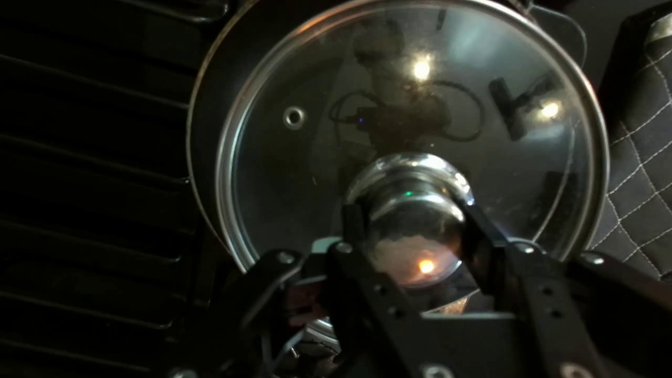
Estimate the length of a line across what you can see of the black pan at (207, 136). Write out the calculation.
Actual span ≈ 19.8 cm
Edges: (186, 138), (605, 123)
Apparent span = √((605 - 186)² + (138 - 123)²) = 419 px
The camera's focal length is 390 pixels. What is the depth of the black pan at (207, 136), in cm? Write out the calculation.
Depth = focal length · actual span / apparent span = 390 · 19.8 / 419 = 18.4 cm
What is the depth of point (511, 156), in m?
0.181
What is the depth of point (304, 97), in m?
0.171
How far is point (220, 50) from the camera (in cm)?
17.3
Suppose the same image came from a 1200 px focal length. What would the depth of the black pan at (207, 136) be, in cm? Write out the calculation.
Depth = focal length · actual span / apparent span = 1200 · 19.8 / 419 = 56.7 cm
